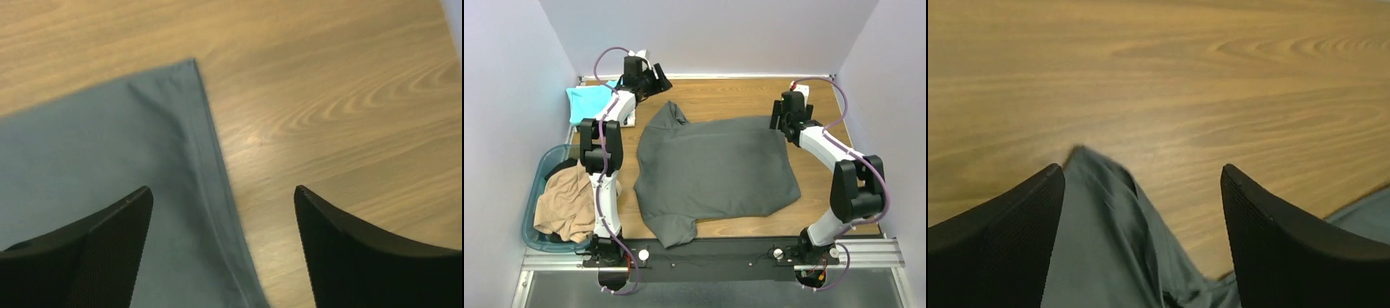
**Which way is the grey t-shirt near column 1096, row 273, left or right of the gripper jaws?**
left

